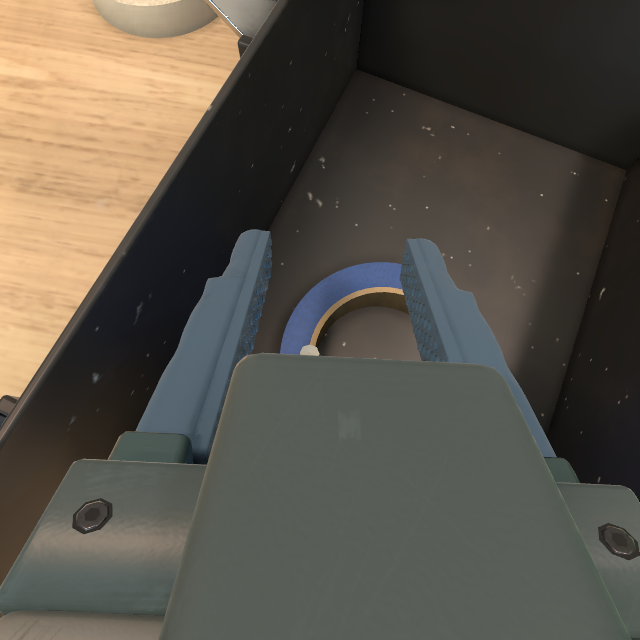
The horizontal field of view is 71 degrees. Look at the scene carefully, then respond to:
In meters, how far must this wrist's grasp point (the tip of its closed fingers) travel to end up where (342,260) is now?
0.113

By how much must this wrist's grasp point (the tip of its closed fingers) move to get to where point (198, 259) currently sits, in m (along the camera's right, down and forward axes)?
(-0.062, -0.004, 0.039)

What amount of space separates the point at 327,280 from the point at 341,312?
0.073ft

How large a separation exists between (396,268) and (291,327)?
68 millimetres

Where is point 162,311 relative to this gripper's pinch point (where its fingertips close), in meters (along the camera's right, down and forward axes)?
(-0.075, 0.021, 0.026)

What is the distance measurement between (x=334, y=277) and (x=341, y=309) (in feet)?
0.061

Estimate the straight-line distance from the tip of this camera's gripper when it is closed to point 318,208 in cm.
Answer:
13.1

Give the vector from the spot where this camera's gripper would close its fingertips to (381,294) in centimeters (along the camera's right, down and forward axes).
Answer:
(2.8, 1.0, 8.3)

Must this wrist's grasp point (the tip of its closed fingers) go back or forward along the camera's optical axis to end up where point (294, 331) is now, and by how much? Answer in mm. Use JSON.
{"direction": "forward", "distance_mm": 72}

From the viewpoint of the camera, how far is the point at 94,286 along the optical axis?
0.145 m

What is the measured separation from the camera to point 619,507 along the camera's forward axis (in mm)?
61

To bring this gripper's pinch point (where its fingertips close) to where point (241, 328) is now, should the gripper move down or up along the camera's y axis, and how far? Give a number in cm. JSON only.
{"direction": "down", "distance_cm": 2.6}

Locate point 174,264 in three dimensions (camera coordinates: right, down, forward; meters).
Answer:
(-0.060, -0.023, 0.185)

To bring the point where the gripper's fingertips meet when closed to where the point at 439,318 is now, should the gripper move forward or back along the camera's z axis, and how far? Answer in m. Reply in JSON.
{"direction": "back", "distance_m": 0.048}

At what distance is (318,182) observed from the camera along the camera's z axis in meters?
0.294

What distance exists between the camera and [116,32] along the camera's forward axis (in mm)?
333

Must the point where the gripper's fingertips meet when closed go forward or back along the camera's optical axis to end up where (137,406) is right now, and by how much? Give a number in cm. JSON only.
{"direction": "forward", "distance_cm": 4.3}

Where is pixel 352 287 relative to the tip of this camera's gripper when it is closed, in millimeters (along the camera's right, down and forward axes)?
(12, 6, 80)

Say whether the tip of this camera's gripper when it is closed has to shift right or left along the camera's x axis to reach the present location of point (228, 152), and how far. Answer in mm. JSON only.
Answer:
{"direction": "left", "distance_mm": 45}

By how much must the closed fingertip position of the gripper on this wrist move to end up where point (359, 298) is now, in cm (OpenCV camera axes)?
(1.6, 1.2, 8.3)
